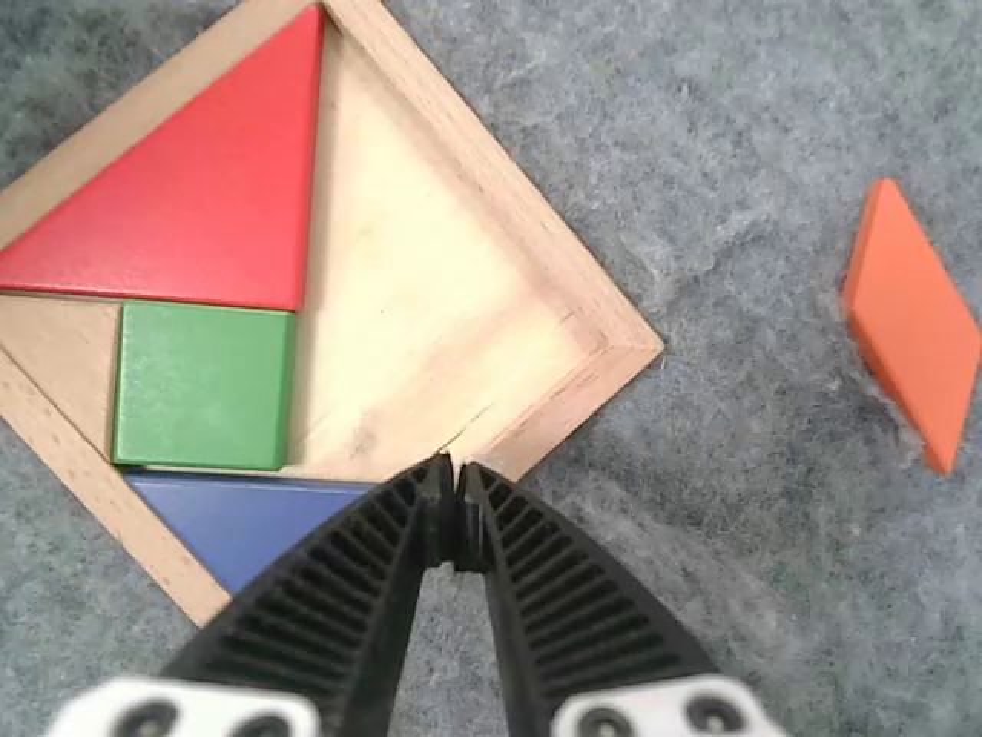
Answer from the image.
How much jaw opening does the green square at (203, 384) require (inches)?
Answer: 1.5 inches
